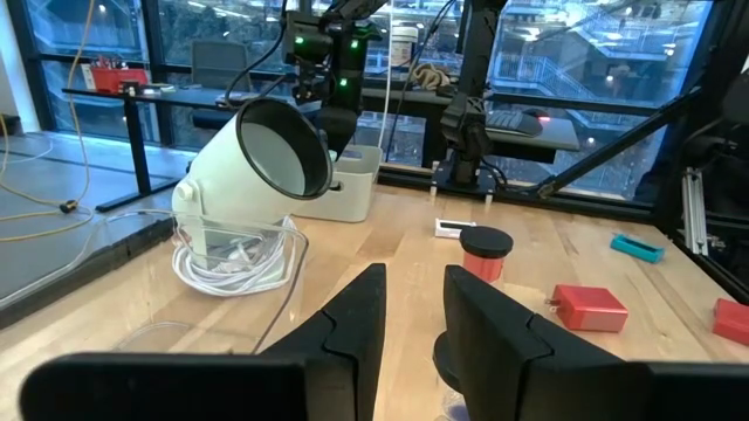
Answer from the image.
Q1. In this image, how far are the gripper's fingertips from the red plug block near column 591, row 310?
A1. 33.9 cm, roughly.

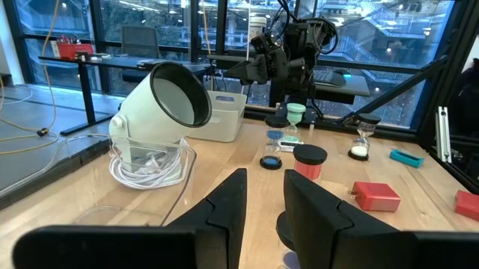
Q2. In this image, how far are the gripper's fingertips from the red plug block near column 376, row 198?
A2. 33.9 cm, roughly.

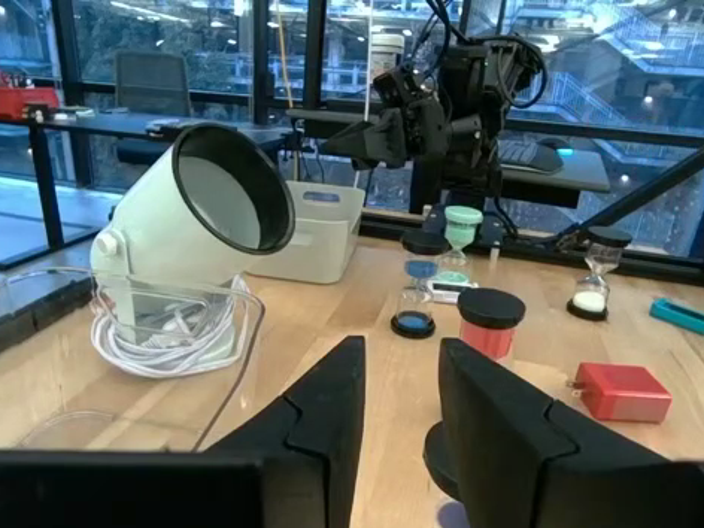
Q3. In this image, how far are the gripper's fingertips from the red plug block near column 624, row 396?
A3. 33.9 cm, roughly.

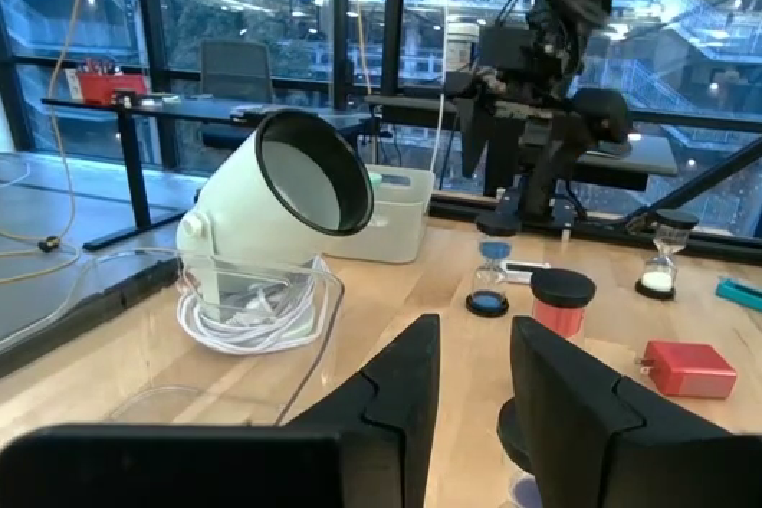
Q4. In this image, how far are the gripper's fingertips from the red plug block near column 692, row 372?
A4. 34.0 cm, roughly.

